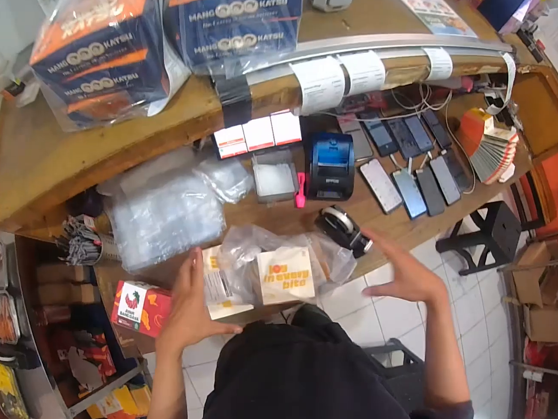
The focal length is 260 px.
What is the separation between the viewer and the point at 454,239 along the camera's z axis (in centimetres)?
139.2

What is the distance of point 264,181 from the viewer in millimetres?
722

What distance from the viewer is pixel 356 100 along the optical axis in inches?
31.12

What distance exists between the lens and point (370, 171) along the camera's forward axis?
76.2cm

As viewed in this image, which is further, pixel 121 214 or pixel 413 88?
pixel 413 88

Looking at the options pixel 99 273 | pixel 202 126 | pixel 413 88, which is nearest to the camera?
pixel 202 126

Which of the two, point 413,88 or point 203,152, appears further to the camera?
point 413,88

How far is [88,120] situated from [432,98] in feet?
3.875

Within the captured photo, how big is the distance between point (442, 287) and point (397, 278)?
0.263 feet

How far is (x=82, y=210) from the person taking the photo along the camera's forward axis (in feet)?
1.959

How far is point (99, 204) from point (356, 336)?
147.0 centimetres

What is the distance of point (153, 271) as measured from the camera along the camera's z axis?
2.204 ft

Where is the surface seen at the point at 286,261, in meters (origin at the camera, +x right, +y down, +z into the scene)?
(0.015, 0.105, 0.531)

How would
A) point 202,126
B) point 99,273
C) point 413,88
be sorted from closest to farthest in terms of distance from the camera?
point 202,126, point 99,273, point 413,88

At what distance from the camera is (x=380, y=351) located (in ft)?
3.889

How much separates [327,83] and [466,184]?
0.742 metres

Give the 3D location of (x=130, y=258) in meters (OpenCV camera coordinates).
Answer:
(-0.421, 0.139, 0.656)

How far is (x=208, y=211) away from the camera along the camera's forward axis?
71.7 centimetres

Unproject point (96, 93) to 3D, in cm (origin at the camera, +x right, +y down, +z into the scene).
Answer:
(-25.8, -17.0, 28.3)

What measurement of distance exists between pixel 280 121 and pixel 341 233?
0.336 m

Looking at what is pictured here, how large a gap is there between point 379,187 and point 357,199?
8.9cm

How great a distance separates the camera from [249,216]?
0.728 m
